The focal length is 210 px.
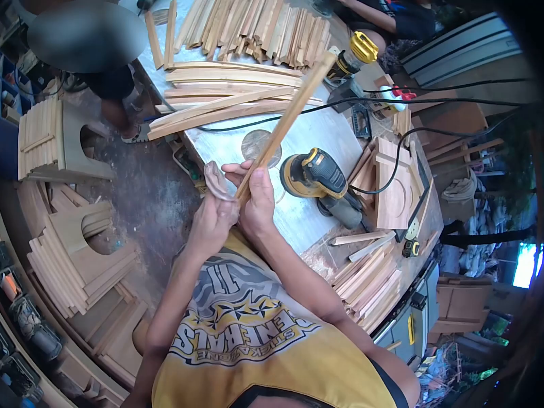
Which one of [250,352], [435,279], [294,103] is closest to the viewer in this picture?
[250,352]

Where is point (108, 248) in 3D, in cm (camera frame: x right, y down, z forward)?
(-101.6, 27.3, 100.3)

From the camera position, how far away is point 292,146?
0.577 m

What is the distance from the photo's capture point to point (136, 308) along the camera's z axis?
3.351ft

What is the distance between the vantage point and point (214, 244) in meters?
0.347

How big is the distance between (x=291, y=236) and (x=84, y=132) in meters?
1.496

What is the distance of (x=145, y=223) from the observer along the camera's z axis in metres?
1.120

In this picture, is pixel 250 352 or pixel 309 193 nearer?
pixel 250 352

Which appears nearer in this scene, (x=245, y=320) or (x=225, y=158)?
(x=245, y=320)

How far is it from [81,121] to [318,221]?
121.5 centimetres

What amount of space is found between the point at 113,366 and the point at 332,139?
136.5cm

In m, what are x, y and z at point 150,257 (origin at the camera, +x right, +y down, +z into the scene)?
(-0.751, 0.332, 1.122)

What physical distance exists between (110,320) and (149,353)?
0.970 metres

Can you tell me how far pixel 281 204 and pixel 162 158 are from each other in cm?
98.3

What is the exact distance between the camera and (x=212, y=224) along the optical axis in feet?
1.125

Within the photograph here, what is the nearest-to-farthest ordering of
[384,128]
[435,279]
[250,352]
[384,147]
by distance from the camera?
[250,352], [384,147], [384,128], [435,279]

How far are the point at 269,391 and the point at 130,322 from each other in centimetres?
125.9

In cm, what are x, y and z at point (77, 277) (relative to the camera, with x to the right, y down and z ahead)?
(-81.2, 30.5, 55.5)

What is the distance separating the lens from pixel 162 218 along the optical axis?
1.187 meters

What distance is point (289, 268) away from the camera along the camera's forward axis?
14.77 inches

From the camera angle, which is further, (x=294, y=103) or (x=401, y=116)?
(x=401, y=116)

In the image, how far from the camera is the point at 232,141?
517 millimetres

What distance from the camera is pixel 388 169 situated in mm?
531
